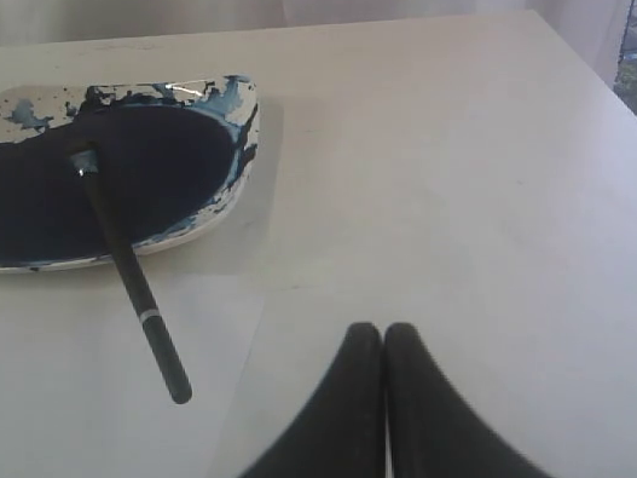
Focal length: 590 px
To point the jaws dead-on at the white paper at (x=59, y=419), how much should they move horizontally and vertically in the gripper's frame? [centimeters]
Move the gripper 14.9 cm to the left and 12.1 cm down.
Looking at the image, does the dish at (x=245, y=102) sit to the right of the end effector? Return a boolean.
false
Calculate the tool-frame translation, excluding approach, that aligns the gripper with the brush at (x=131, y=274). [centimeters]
The sideways and vertical offset from the gripper's axis to the brush at (x=131, y=274) is 12.7 cm to the left and 7.0 cm down.
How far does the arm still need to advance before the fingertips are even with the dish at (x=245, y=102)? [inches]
It's 15.8 in.
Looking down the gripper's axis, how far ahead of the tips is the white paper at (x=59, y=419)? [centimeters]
The white paper at (x=59, y=419) is 13.6 cm ahead.
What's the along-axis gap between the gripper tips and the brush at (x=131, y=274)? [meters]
I'd say 0.189 m.
